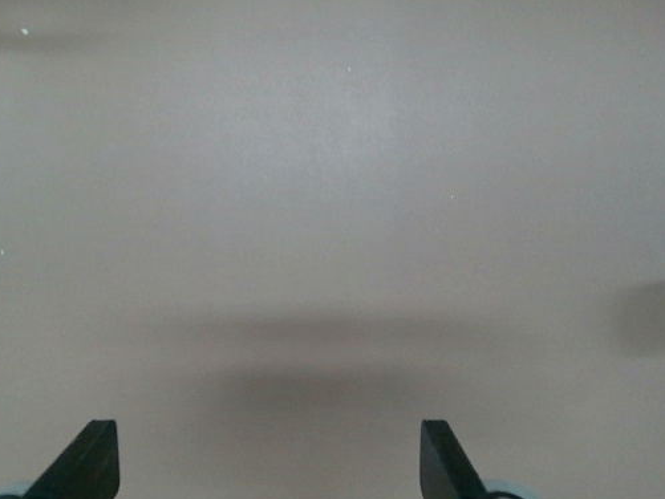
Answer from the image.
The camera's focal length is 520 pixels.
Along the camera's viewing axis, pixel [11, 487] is 590mm out.
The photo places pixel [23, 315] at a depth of 568mm.
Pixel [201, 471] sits 592mm from the camera.
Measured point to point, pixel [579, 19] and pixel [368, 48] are 223mm apart.
